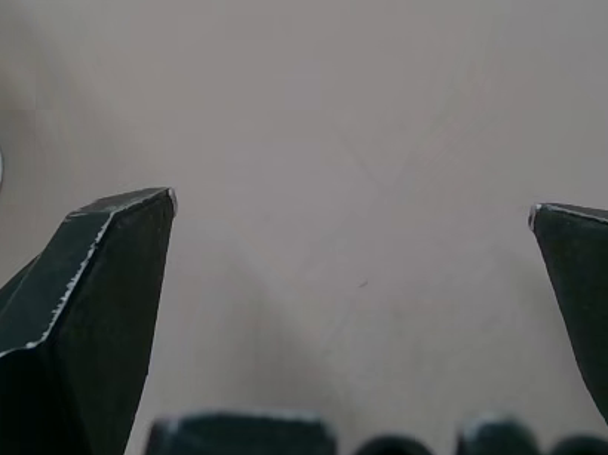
### I'd like the distance from the camera to point (254,188).
Around 17.1 cm.

### Give the depth of point (454,239) relative to the camera.
Around 15.5 cm.

### Point (439,97) is it farther from camera than point (585,347)? Answer yes or no.
Yes.

